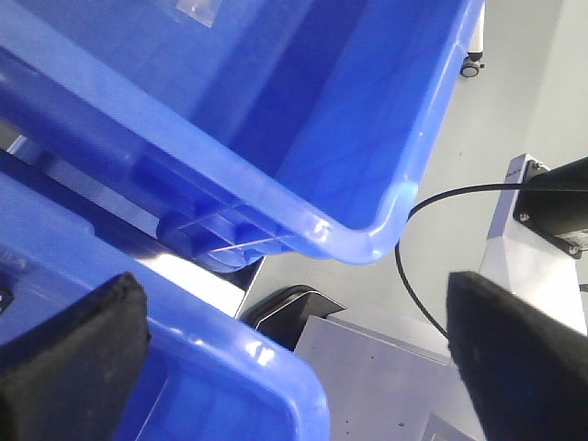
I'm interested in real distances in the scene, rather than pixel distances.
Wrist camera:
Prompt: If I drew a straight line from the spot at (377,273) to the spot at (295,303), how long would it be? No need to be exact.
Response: About 29 centimeters.

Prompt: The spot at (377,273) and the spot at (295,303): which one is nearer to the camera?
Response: The spot at (295,303).

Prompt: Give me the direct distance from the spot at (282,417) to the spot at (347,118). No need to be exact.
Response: About 21 centimeters.

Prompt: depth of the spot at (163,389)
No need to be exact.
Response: About 30 centimeters.

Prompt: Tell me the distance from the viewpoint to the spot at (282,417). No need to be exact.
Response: About 17 centimeters.

